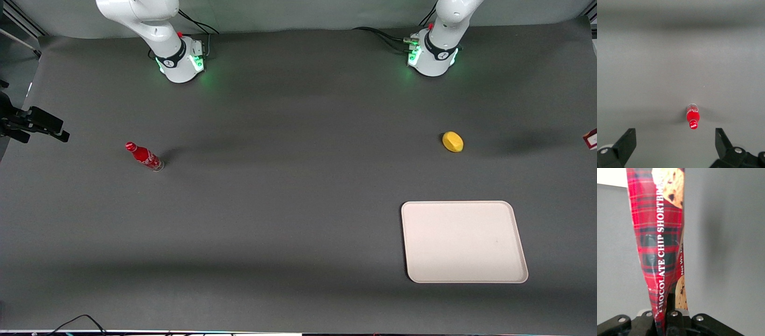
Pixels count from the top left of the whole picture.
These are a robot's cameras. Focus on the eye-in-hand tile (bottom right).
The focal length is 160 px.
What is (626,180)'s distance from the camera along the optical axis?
456mm

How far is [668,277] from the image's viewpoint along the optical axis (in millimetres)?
104

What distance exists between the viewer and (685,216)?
1.560ft

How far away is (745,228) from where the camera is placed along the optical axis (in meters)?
0.482

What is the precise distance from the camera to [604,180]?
45.6cm

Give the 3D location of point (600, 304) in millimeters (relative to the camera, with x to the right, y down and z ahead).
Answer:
(-281, 181, 533)

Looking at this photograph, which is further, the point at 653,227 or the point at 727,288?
the point at 727,288

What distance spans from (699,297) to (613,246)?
328mm

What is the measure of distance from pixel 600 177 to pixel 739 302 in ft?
1.957

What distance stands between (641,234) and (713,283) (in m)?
0.455

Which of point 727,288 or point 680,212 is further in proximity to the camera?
point 727,288

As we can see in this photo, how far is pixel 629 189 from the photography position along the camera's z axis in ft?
0.305

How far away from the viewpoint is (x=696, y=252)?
0.498 m

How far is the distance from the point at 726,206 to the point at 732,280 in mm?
236

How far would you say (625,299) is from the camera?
52.9 cm

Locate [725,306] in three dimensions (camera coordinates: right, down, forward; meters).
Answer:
(0.151, 0.184, 0.533)
